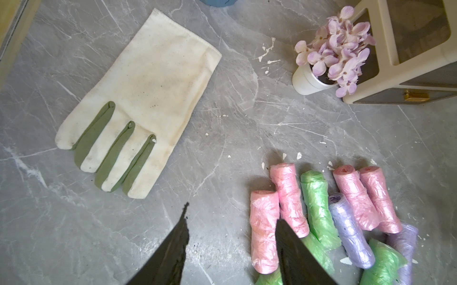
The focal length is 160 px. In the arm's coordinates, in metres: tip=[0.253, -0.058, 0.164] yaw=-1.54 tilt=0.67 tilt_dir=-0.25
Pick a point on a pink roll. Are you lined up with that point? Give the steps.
Pink roll: pixel (346, 176)
Going straight down, the gripper lands at: (207, 191)
Error right in the image ≈ 0.228 m
Error up in the image ≈ 0.020 m
Image right, in the arm's axes = (cos(yaw), sin(yaw)) = (cos(-1.54), sin(-1.54)) = (0.031, -1.000)
Image up, in the arm's axes = (-sin(yaw), cos(yaw)) = (1.000, 0.031)
Move = error right × image right + error up × image up = 0.228 × (0.031, -1.000) + 0.020 × (1.000, 0.031) = (0.027, -0.227) m
New position = tip + move = (0.253, -0.058) + (0.027, -0.227) = (0.280, -0.285) m
Length of the move = √(0.027² + (-0.227)²) = 0.229 m
Lined up (within 0.02 m)? 0.229 ≥ 0.02, so no
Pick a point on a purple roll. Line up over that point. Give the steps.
Purple roll: pixel (359, 251)
Going straight down, the gripper lands at: (207, 191)
Error right in the image ≈ 0.238 m
Error up in the image ≈ -0.090 m
Image right, in the arm's axes = (cos(yaw), sin(yaw)) = (cos(-1.54), sin(-1.54)) = (0.031, -1.000)
Image up, in the arm's axes = (-sin(yaw), cos(yaw)) = (1.000, 0.031)
Move = error right × image right + error up × image up = 0.238 × (0.031, -1.000) + (-0.090) × (1.000, 0.031) = (-0.083, -0.241) m
New position = tip + move = (0.253, -0.058) + (-0.083, -0.241) = (0.170, -0.299) m
Length of the move = √((-0.083)² + (-0.241)²) = 0.255 m
Lined up already (within 0.02 m)? 0.255 ≥ 0.02, so no
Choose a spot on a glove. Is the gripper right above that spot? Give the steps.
Glove: pixel (122, 129)
Going straight down, the gripper lands at: (207, 191)
Error right in the image ≈ -0.121 m
Error up in the image ≈ 0.085 m
Image right, in the arm's axes = (cos(yaw), sin(yaw)) = (cos(-1.54), sin(-1.54)) = (0.031, -1.000)
Image up, in the arm's axes = (-sin(yaw), cos(yaw)) = (1.000, 0.031)
Move = error right × image right + error up × image up = -0.121 × (0.031, -1.000) + 0.085 × (1.000, 0.031) = (0.081, 0.124) m
New position = tip + move = (0.253, -0.058) + (0.081, 0.124) = (0.334, 0.066) m
Length of the move = √(0.081² + 0.124²) = 0.148 m
Lined up (within 0.02 m)? 0.148 ≥ 0.02, so no
